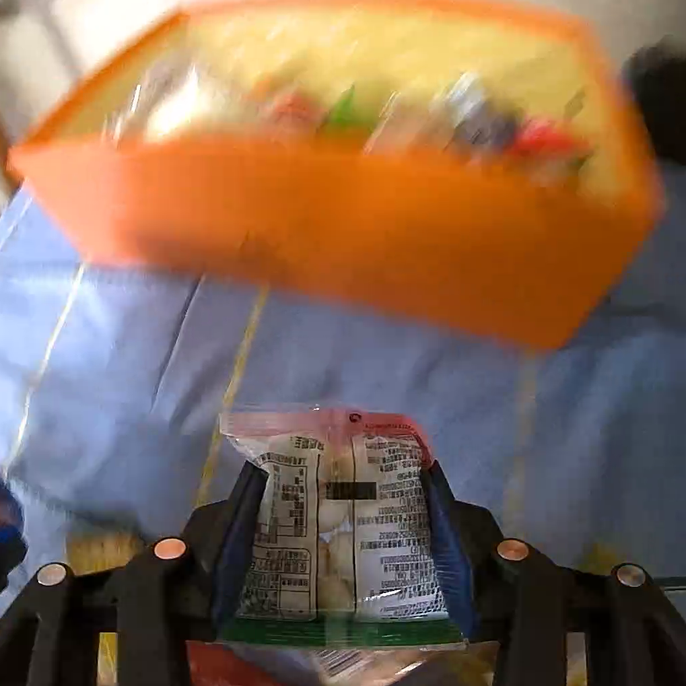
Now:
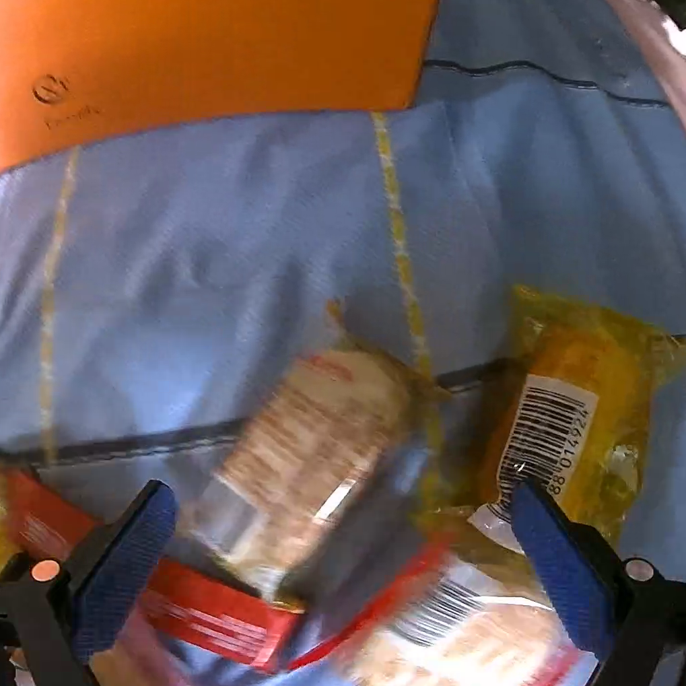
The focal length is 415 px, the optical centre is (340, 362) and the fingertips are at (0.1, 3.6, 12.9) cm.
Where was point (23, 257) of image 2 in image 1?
[199, 378]
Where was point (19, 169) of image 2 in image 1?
[204, 282]
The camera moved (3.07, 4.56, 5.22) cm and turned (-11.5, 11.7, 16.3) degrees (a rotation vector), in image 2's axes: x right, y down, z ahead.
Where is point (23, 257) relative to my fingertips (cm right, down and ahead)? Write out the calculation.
Same point in image 1: (199, 378)
Lens distortion: too large to triangulate
Depth by eye ≈ 15.6 cm
Right of the camera ≈ -15.7 cm
Down from the camera ≈ -5.2 cm
From the fingertips = (right, down, depth) − fingertips = (-15.7, -5.2, 15.6) − (0.1, 3.6, 12.9) = (-15.8, -8.8, 2.7) cm
Between the fingers? no
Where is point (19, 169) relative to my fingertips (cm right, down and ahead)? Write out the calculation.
Same point in image 1: (204, 282)
Lens distortion: too large to triangulate
Depth by eye ≈ 16.0 cm
Right of the camera ≈ -17.8 cm
Down from the camera ≈ -10.7 cm
From the fingertips = (right, down, depth) − fingertips = (-17.8, -10.7, 16.0) − (0.1, 3.6, 12.9) = (-17.9, -14.3, 3.1) cm
Between the fingers? no
